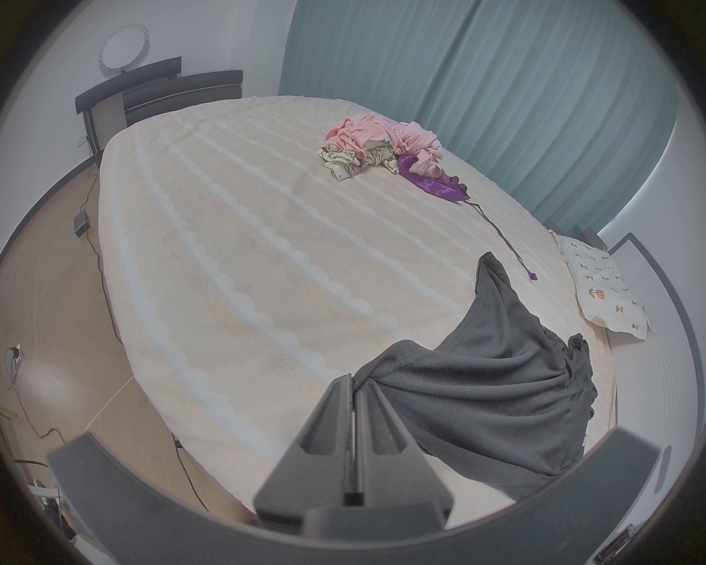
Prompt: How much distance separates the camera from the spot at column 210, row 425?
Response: 4.0 in

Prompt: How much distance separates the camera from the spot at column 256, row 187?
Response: 10.1 in

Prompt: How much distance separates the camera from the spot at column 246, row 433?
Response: 4.3 in

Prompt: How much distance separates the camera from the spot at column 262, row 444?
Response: 4.2 in

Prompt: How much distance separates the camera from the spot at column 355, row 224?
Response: 10.5 in

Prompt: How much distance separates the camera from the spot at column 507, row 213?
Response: 23.6 in

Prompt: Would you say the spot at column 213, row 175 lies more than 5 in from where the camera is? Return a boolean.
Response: true

